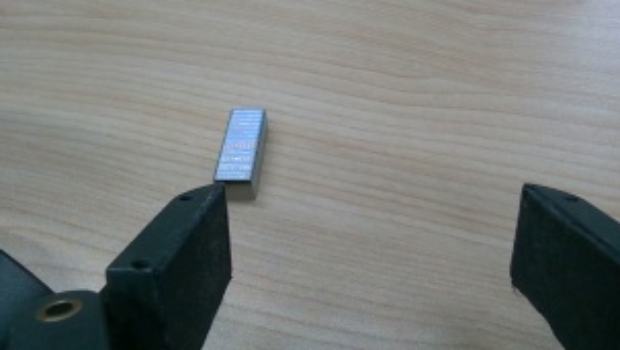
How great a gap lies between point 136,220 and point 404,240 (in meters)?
0.086

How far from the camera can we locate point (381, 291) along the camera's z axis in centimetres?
12.4

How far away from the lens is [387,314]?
0.393ft

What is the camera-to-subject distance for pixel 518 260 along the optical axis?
88mm

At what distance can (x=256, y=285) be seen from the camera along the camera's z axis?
128 mm

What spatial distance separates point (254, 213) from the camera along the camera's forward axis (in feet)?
0.477

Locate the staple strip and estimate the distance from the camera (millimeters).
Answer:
(242, 148), 152 millimeters

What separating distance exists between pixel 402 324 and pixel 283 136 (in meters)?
0.083

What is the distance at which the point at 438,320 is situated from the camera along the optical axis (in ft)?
0.386

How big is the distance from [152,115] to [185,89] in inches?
0.76

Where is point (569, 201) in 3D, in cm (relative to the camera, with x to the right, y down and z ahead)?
(4.8, 0.5, 8.0)

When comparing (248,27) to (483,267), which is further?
(248,27)

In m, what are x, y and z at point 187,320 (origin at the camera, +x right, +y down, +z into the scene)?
(-0.020, 0.024, 0.073)

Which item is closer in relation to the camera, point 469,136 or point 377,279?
point 377,279

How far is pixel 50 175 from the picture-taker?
162 millimetres

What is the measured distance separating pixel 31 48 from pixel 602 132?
253 mm

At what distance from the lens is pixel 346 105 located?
17.9cm

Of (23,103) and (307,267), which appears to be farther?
(23,103)
